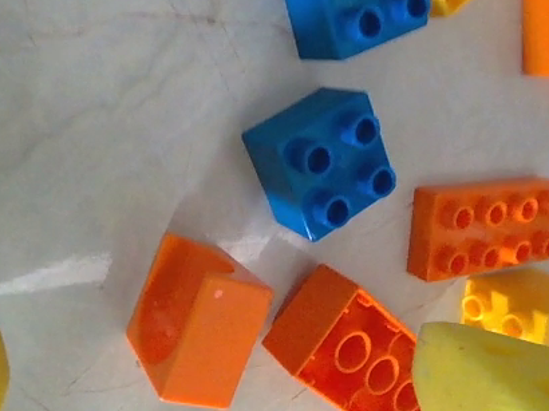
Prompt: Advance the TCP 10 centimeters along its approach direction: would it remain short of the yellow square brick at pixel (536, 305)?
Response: no

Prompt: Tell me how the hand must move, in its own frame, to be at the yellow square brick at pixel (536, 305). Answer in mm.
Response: right: 112 millimeters, down: 52 millimeters, forward: 68 millimeters

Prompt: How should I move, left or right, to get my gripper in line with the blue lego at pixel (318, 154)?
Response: right

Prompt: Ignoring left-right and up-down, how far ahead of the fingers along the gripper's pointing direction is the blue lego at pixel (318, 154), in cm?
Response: 5.6 centimeters

